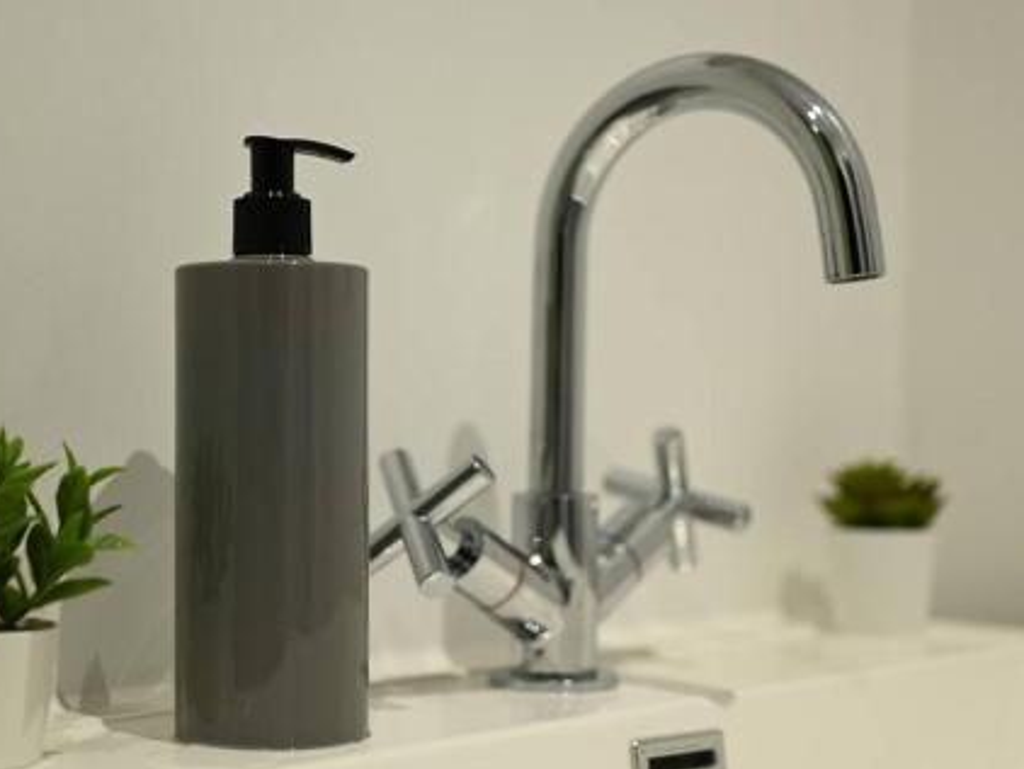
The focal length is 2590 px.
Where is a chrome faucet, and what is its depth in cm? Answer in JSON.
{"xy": [661, 505], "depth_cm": 123.3}
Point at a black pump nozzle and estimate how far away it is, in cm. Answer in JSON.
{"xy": [277, 197], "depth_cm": 99.9}
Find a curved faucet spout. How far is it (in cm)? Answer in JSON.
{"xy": [590, 171], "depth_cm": 115.3}
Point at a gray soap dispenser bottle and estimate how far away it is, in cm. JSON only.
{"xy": [272, 476], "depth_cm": 97.8}
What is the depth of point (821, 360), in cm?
143.9
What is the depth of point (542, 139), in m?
1.26
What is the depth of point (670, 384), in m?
1.33
